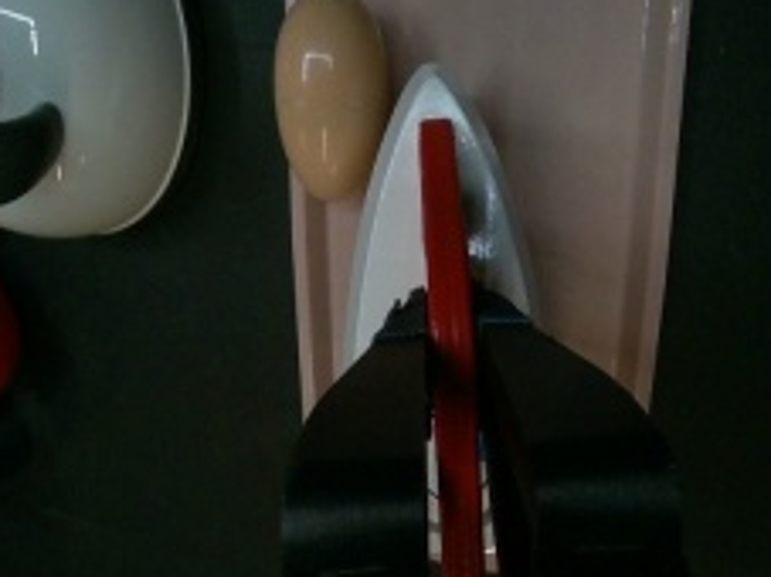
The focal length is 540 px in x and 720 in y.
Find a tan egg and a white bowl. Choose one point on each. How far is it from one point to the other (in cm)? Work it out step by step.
Tan egg: pixel (331, 62), depth ≈ 19.1 cm
White bowl: pixel (83, 15), depth ≈ 19.8 cm
Gap across the image ≈ 9.6 cm
Depth gap = 19.8 − 19.1 = 0.7 cm
Straight-line distance = √(gap across the image² + depth gap²) = √(9.6² + 0.7²) = 9.6 cm
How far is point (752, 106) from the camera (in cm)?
19.7
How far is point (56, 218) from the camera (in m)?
0.221
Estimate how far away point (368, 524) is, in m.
0.071
